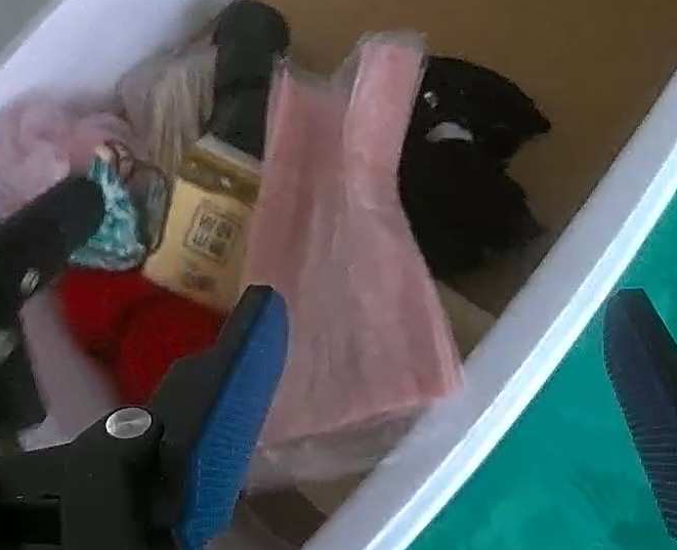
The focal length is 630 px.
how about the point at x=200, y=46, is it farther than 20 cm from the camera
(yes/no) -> Yes
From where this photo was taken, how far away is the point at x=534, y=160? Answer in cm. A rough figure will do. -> 30 cm
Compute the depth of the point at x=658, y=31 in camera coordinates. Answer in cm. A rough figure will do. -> 29 cm
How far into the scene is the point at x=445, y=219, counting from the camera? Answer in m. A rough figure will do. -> 0.26 m
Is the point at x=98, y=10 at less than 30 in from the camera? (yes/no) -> Yes
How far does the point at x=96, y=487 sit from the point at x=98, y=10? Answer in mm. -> 310 mm
